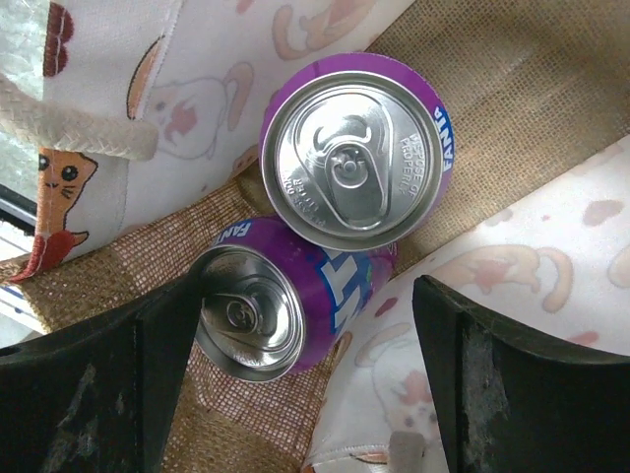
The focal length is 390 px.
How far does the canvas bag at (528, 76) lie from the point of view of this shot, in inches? Looks like 7.5in.
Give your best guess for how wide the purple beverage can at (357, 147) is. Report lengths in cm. Approximately 5.6cm.
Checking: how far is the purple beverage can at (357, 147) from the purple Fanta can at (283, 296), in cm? Around 5.5cm, point to point.
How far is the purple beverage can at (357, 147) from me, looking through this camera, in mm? 110mm or so.
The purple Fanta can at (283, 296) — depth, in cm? Approximately 13.1cm.
